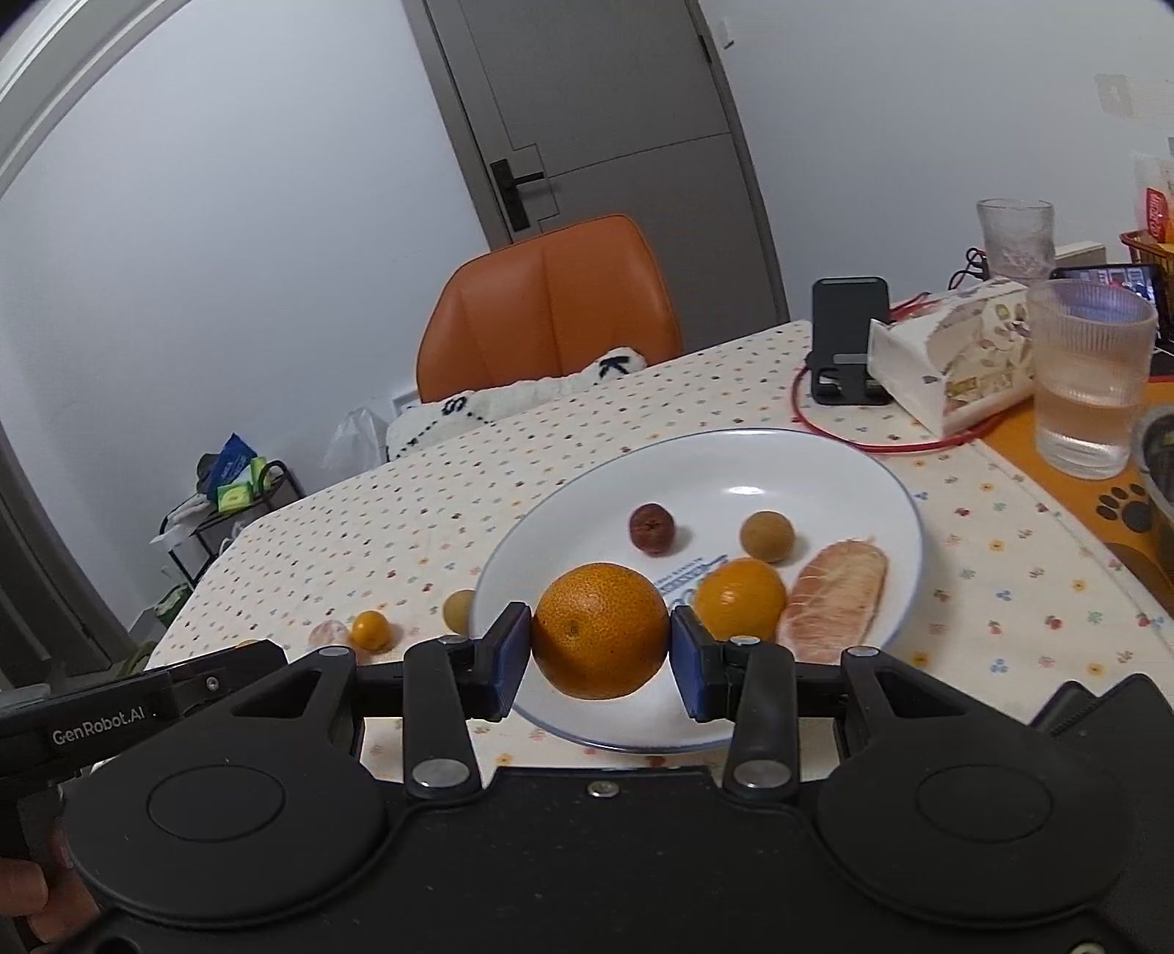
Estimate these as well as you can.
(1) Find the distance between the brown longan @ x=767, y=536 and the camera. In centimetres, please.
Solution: 24.9 centimetres.
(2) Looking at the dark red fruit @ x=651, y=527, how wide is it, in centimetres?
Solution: 2.5 centimetres.
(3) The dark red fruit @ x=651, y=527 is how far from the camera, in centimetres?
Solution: 28.5 centimetres.
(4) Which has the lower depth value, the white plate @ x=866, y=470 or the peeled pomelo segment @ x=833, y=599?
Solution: The peeled pomelo segment.
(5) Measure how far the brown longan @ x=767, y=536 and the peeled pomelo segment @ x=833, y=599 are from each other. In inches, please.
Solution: 2.3 inches.
